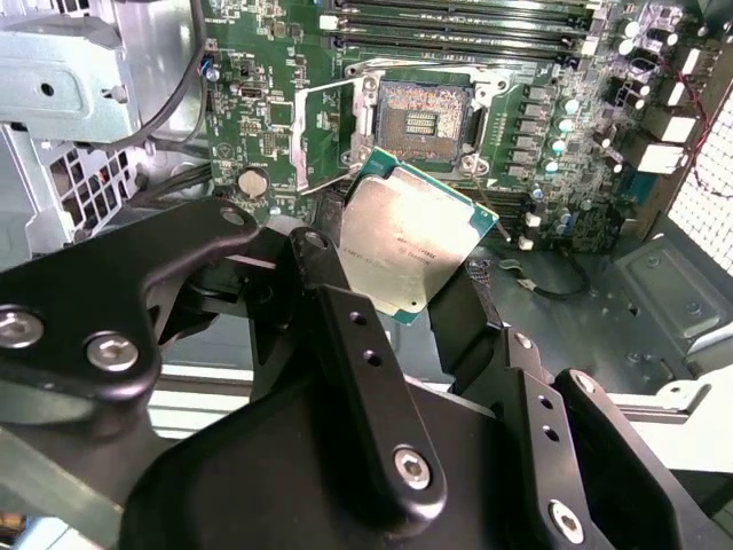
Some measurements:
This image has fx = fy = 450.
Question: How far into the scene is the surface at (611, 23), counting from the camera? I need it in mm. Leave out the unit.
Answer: 261

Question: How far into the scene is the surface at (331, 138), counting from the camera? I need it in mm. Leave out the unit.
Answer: 306

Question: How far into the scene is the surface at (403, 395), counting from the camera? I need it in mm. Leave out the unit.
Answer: 75

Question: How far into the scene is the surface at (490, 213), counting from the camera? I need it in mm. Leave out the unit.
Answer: 143

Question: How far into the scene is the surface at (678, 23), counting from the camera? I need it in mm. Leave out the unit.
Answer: 260

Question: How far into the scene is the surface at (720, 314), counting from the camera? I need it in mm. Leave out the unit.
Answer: 230

